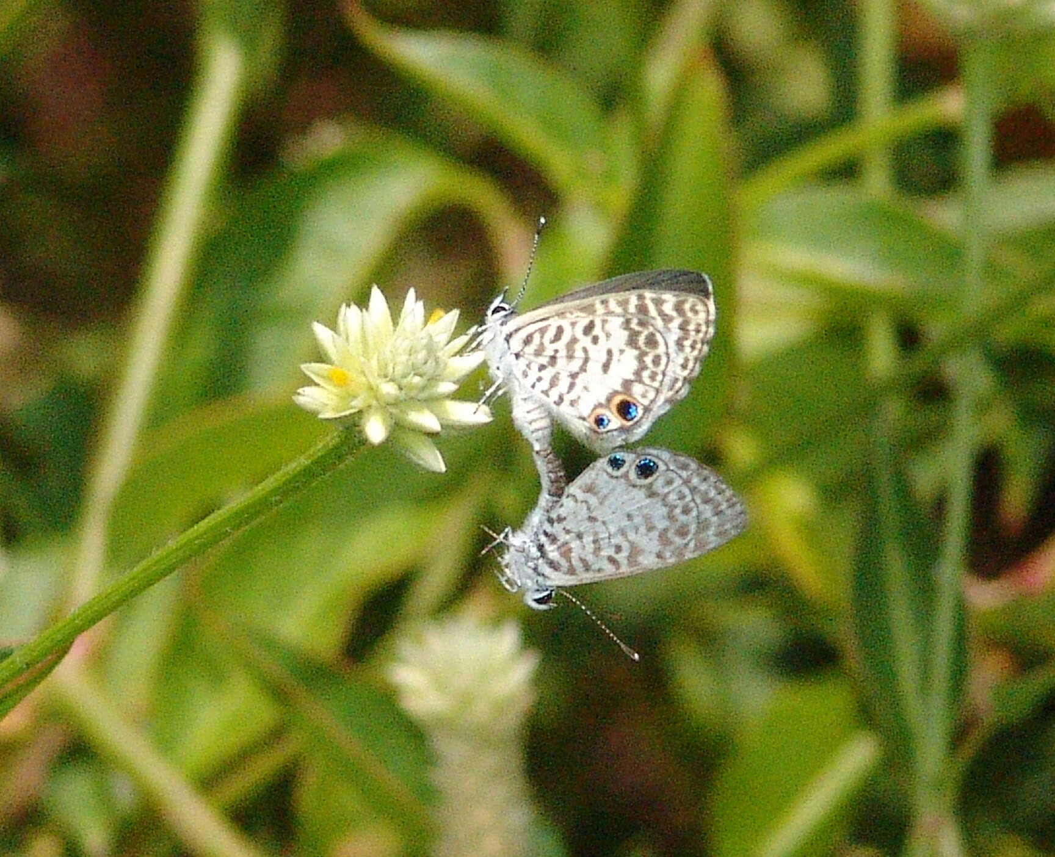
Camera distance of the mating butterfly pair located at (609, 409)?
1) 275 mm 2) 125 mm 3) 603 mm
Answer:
2
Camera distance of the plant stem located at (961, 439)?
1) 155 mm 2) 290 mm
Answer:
1
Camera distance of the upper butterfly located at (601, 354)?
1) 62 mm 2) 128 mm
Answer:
2
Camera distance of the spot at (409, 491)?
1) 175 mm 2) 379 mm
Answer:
1
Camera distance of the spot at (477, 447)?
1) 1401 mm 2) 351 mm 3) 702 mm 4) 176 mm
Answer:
4
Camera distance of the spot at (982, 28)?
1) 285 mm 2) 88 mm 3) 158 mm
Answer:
3
